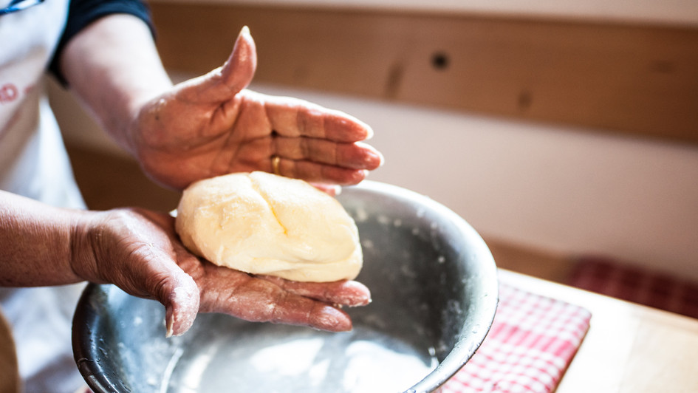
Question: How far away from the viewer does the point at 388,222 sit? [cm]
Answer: about 40.9 centimetres

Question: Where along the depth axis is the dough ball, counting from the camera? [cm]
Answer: about 36.3 centimetres

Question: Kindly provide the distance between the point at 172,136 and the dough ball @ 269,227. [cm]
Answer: about 9.5 centimetres

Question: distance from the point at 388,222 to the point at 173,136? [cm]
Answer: about 15.5 centimetres

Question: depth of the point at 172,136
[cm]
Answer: about 39.5 centimetres

